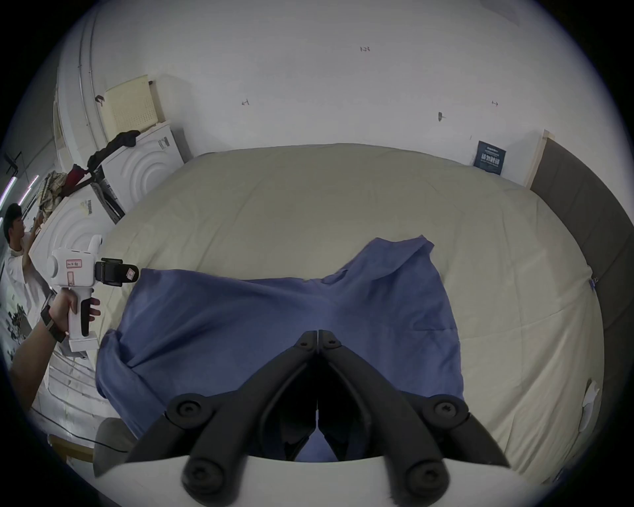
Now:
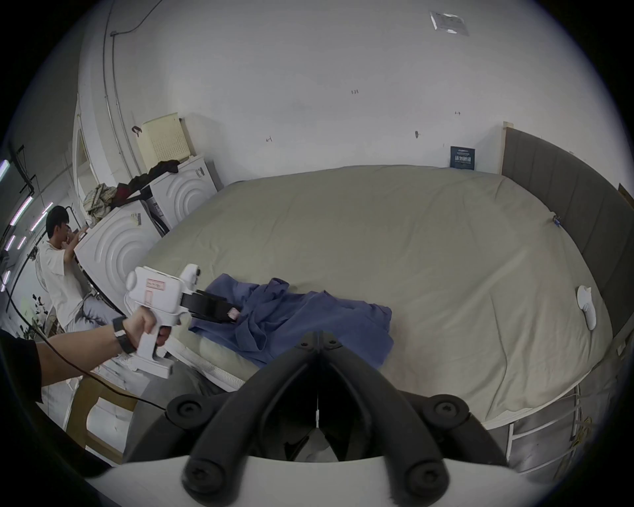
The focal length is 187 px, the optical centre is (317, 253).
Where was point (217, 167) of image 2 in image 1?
[187, 136]
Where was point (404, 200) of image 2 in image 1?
[426, 216]
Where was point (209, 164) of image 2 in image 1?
[177, 132]
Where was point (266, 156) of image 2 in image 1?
[241, 124]
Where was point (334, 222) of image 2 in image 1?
[303, 250]
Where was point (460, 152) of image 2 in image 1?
[488, 151]
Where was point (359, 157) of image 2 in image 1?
[360, 134]
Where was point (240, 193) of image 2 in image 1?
[199, 172]
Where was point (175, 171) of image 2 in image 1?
[133, 145]
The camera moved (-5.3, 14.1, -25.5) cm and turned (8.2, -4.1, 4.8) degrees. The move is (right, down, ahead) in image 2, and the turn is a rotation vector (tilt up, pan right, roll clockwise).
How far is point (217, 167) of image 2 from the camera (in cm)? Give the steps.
Same point in image 1: (187, 136)
Lens distortion: too large to triangulate
Estimated depth ≈ 142.5 cm
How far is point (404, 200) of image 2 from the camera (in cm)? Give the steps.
Same point in image 1: (426, 216)
Lens distortion: too large to triangulate
Estimated depth ≈ 61.3 cm
